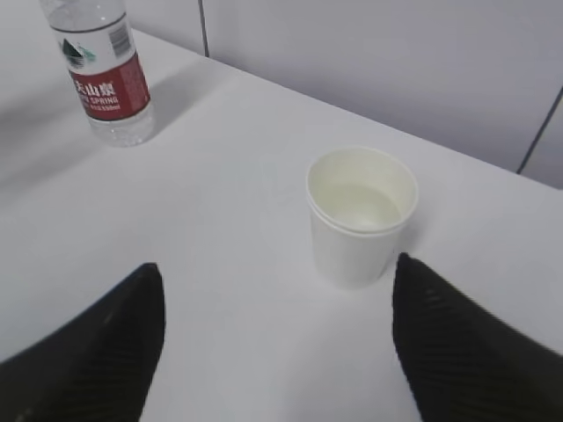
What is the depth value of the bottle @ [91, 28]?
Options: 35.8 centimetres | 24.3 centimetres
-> 35.8 centimetres
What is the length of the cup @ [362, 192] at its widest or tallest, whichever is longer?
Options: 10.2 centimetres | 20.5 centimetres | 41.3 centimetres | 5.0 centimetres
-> 10.2 centimetres
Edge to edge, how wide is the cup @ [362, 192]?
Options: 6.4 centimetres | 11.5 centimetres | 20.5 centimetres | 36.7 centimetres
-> 6.4 centimetres
